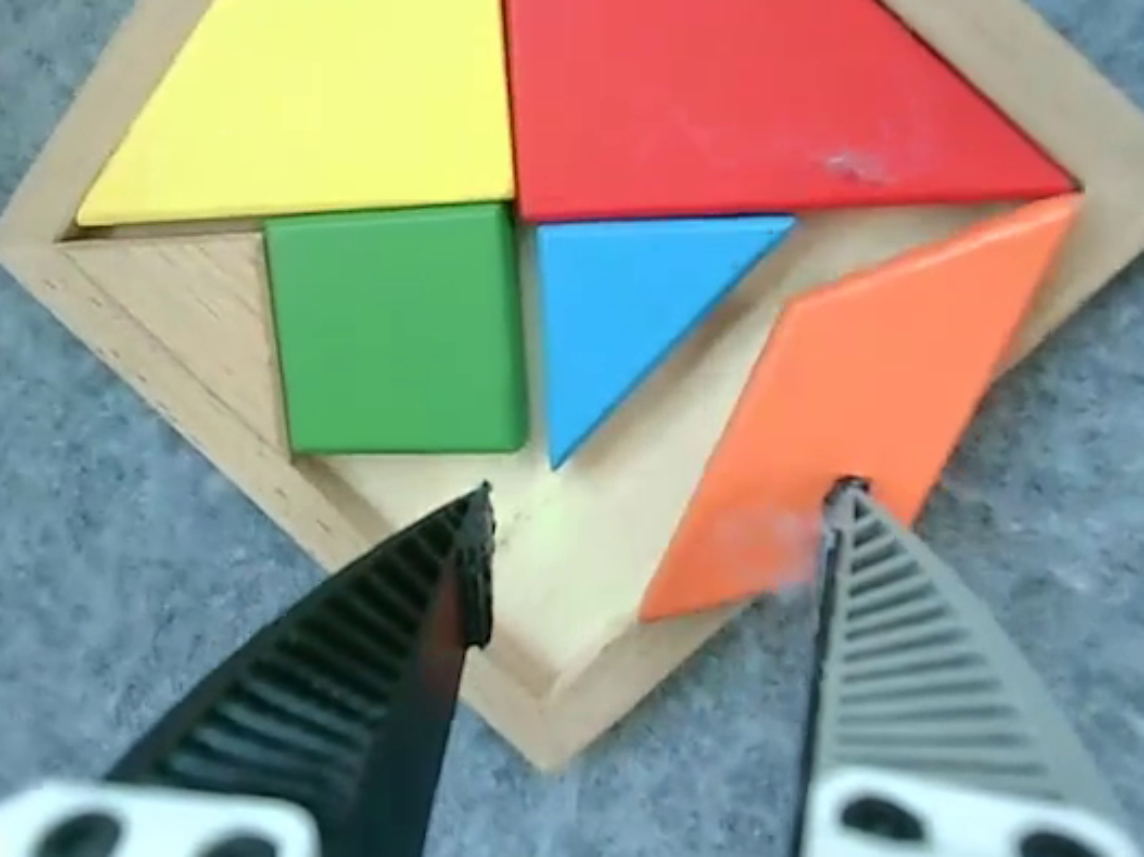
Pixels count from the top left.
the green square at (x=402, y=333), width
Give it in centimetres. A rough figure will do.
Somewhere near 4 centimetres.
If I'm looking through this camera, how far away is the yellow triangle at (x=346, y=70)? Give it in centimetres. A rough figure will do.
The depth is 13 centimetres.
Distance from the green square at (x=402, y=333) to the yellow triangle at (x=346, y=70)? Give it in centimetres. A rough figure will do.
4 centimetres or so.
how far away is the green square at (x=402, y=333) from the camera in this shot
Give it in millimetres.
That's 139 millimetres.
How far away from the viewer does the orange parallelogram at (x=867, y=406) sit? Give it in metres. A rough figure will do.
Roughly 0.12 metres.
